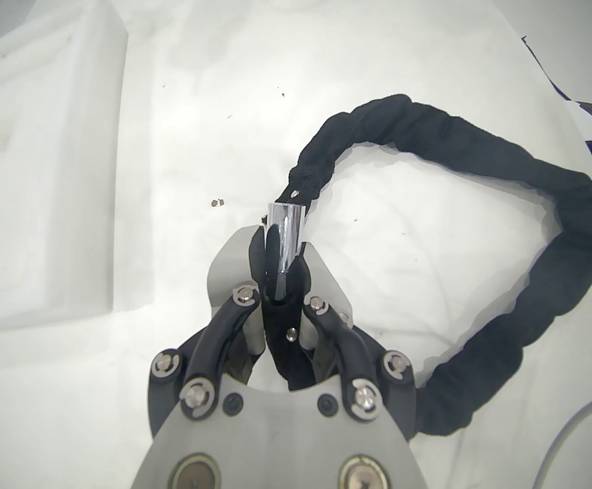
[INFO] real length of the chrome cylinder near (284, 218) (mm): 48
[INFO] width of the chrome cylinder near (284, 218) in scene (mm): 17
